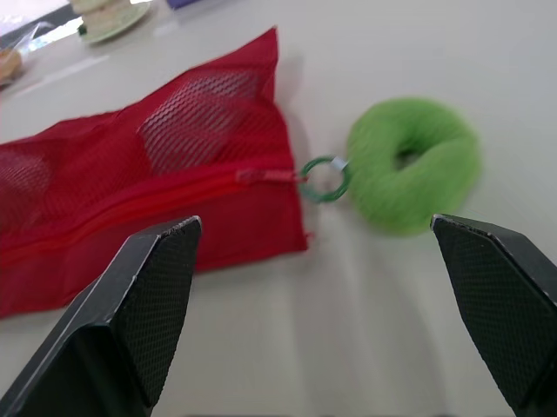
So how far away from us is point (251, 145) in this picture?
about 18.5 centimeters
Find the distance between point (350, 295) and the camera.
about 12.4 centimeters
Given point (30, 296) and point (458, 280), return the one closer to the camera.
point (458, 280)
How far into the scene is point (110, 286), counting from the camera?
about 6.2 centimeters
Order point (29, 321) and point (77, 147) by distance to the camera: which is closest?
point (29, 321)
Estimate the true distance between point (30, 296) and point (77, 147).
about 10.4 centimeters
